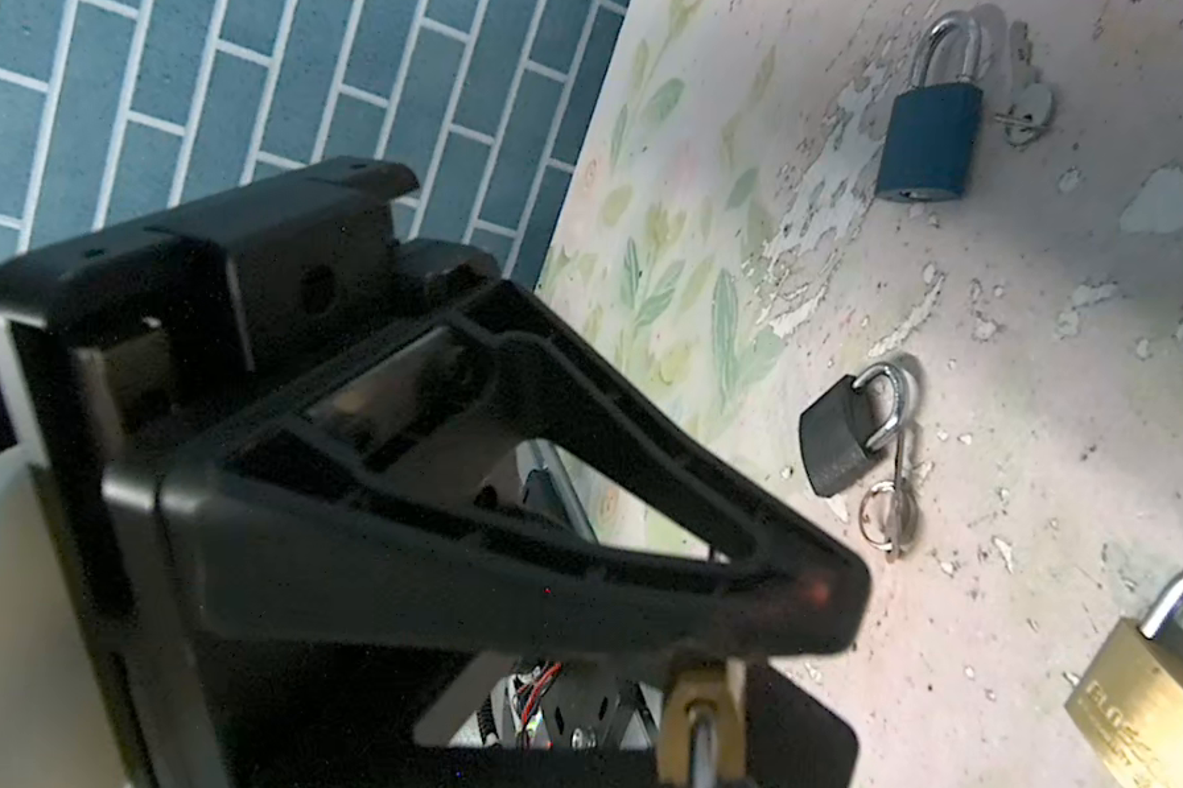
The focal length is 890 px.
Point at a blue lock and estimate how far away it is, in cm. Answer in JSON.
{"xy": [928, 140], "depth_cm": 30.1}
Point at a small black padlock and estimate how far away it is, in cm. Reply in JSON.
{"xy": [849, 432], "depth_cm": 30.6}
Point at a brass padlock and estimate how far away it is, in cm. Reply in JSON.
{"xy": [1175, 739], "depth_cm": 19.0}
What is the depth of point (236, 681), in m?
0.12
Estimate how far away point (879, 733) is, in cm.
27.8
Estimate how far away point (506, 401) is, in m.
0.14
